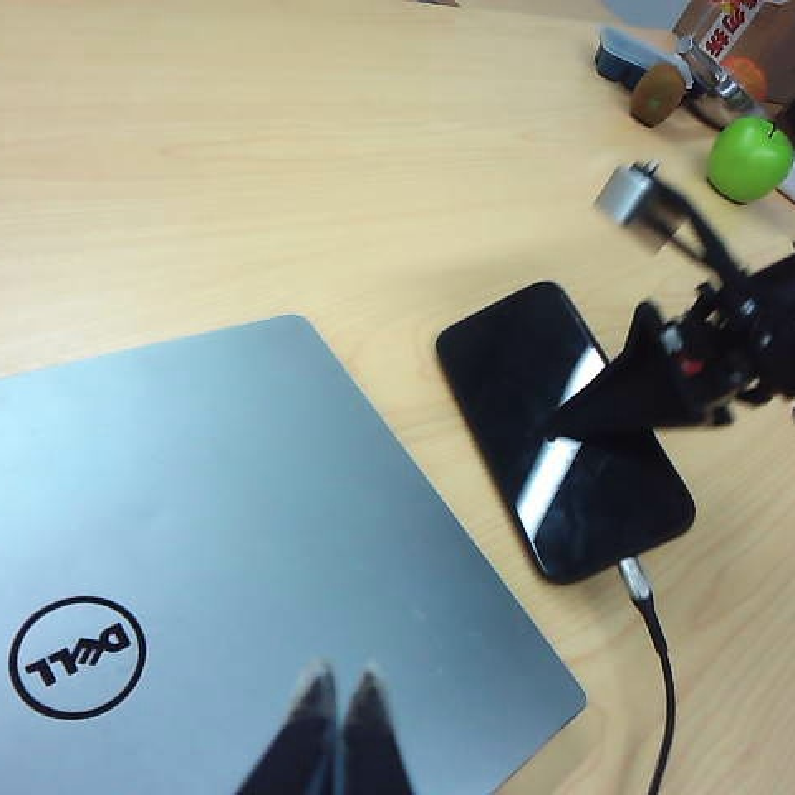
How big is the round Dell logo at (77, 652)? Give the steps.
Actual size ≈ 3.9 cm
Endpoints: (77, 597), (77, 719)
Size in pixels = 719 - 597 = 122 px
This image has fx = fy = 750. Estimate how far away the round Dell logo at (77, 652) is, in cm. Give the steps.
Distance = focal length · actual size / size in pixels = 750 · 3.9 / 122 = 24.0 cm
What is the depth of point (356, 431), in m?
0.350
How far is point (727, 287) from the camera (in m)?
0.331
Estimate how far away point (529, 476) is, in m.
0.383
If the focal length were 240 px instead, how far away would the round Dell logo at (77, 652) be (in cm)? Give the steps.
Distance = focal length · actual size / size in pixels = 240 · 3.9 / 122 = 7.7 cm
